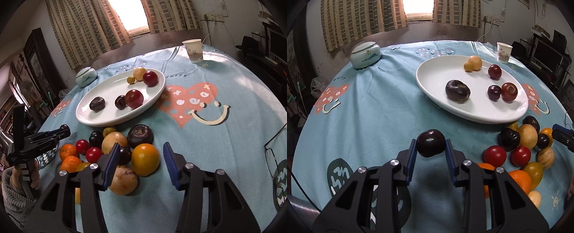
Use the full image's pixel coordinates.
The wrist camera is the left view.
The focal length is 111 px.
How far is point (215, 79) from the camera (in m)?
0.220
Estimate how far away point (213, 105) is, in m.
0.175
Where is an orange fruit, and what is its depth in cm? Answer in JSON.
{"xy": [145, 159], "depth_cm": 12.3}
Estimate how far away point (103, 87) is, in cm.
36.4
